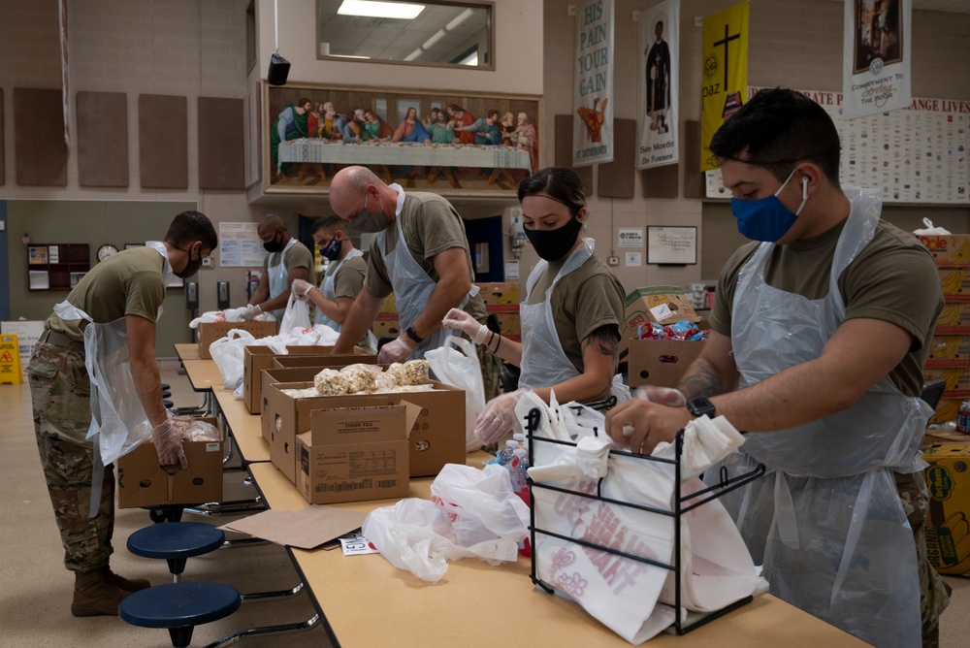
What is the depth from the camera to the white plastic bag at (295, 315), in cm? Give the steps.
Opposite edges: (292, 293), (292, 329)
Actual size across the view: about 24.1 cm
Size in the image = 329 - 293 = 36 px
Focal length: about 810 px
Distance = focal length * actual size / size in the image = 810 * 24.1 / 36 = 542.2 cm
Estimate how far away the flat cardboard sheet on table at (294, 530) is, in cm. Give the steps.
Opposite edges: (222, 529), (367, 514)
Actual size across the view: about 33.7 cm
Size in the image = sqrt((367 - 222)^2 + (529 - 514)^2) = 146 px
Distance = focal length * actual size / size in the image = 810 * 33.7 / 146 = 187.0 cm
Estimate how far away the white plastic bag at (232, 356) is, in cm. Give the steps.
Opposite edges: (244, 329), (225, 388)
Actual size across the view: about 31.1 cm
Size in the image = sqrt((244 - 225)^2 + (388 - 329)^2) = 62 px
Distance = focal length * actual size / size in the image = 810 * 31.1 / 62 = 406.3 cm
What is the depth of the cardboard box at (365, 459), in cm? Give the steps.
Opposite edges: (294, 453), (409, 453)
Actual size across the view: about 29.7 cm
Size in the image = 409 - 294 = 115 px
Distance = focal length * actual size / size in the image = 810 * 29.7 / 115 = 209.2 cm
